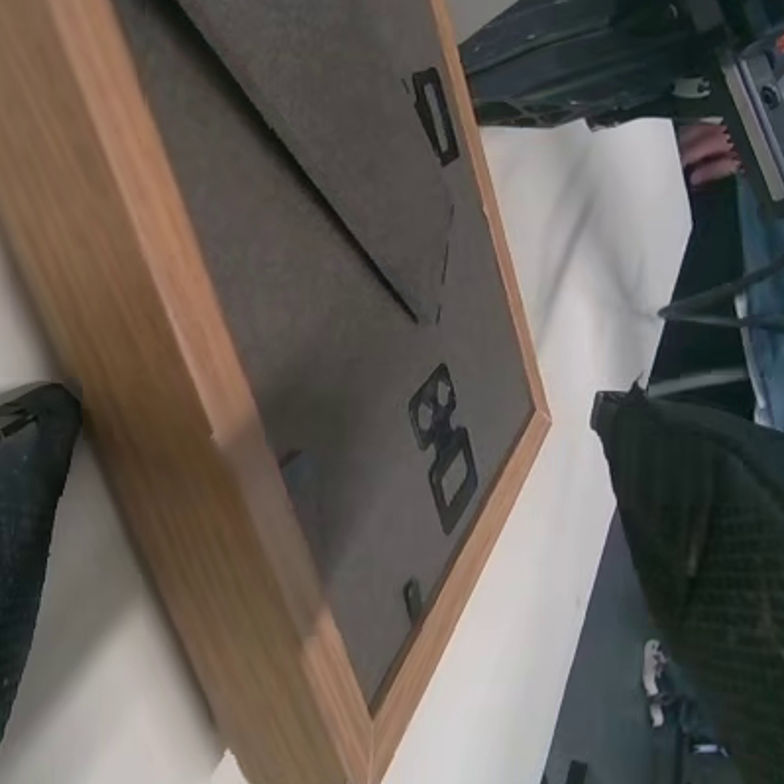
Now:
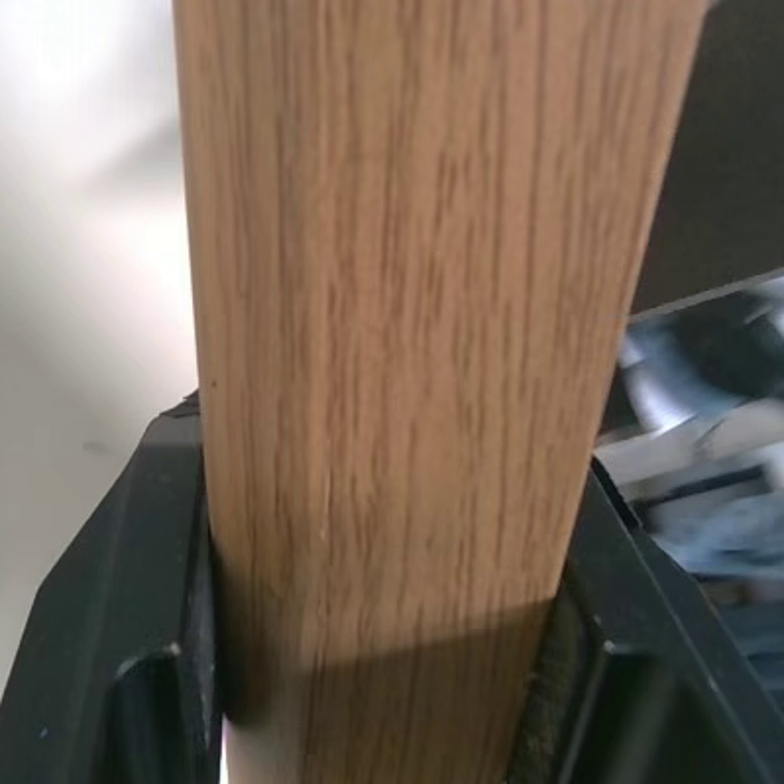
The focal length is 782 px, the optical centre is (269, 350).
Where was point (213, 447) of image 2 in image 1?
moved
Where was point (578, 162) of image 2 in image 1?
moved
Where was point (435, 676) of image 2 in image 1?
moved
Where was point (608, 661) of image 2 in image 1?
on the gripper
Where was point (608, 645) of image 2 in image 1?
on the gripper
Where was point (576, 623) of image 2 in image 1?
on the gripper
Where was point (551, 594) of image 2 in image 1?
moved
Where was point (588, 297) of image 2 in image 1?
moved
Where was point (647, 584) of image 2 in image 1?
on the gripper
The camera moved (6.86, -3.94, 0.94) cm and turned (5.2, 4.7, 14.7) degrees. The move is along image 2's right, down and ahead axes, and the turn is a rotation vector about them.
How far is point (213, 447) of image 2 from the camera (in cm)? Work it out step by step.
Match in image 1: it moved, so can't triangulate
Estimated depth ≈ 6.0 cm
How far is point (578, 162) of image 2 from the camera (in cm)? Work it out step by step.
Match in image 1: it moved, so can't triangulate
Estimated depth ≈ 5.0 cm
